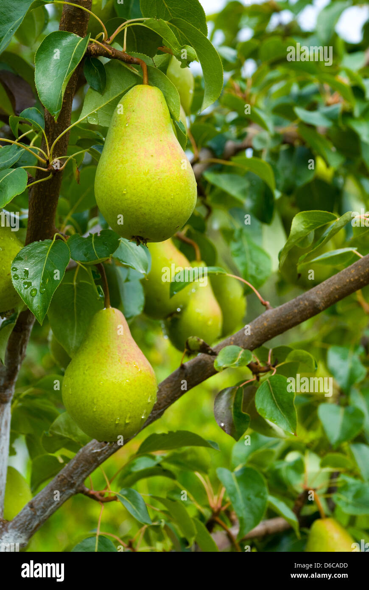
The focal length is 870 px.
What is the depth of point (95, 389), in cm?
58.5
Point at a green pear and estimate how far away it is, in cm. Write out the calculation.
Position in the image: (144, 170)
Endpoints: (138, 84), (149, 241)
Span in pixels = √((149 - 138)² + (241 - 84)²) = 157 px
Physical span ≈ 9.8 cm
Depth = focal length × physical span / span in pixels = 870 × 9.8 / 157 = 54.3 cm
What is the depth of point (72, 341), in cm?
63.9
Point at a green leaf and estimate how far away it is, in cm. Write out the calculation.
Position in the image: (204, 60)
Endpoints: (180, 18), (218, 96)
Span in pixels = √((218 - 180)² + (96 - 18)²) = 87 px
Physical span ≈ 5.7 cm
Depth = focal length × physical span / span in pixels = 870 × 5.7 / 87 = 57.0 cm
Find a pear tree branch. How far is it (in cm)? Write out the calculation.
Position in the image: (116, 55)
Endpoints: (89, 44), (146, 69)
Span in pixels = √((146 - 89)² + (69 - 44)²) = 62 px
Physical span ≈ 4.1 cm
Depth = focal length × physical span / span in pixels = 870 × 4.1 / 62 = 57.5 cm
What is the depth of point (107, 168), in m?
0.537
